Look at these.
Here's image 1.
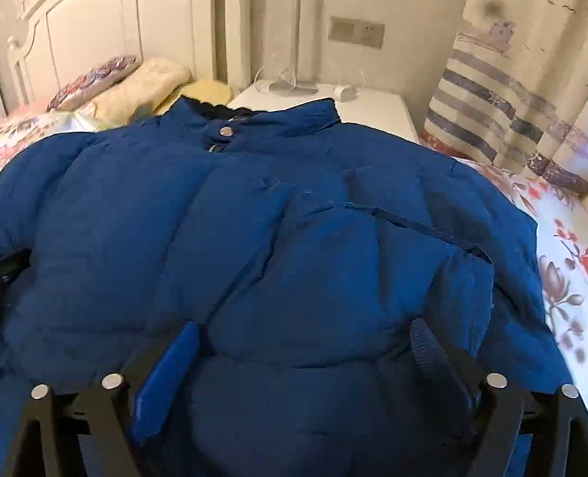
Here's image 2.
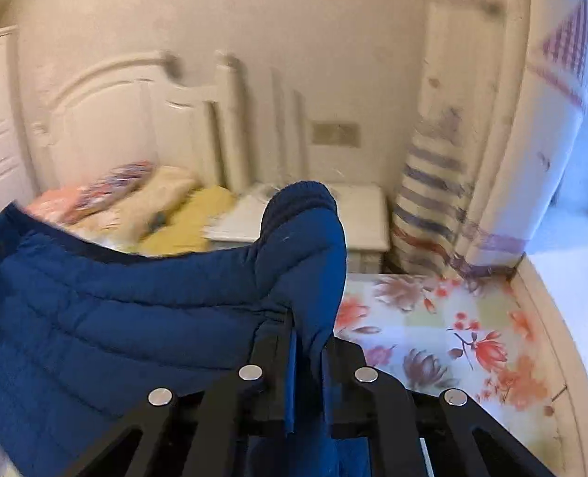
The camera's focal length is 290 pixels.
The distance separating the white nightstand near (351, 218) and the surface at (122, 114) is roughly 1.13m.
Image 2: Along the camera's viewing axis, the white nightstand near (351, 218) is 0.88m out.
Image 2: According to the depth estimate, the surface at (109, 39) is 0.92m from the camera.
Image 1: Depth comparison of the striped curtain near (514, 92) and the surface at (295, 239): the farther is the striped curtain near (514, 92).
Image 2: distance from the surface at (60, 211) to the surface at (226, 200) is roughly 0.85m
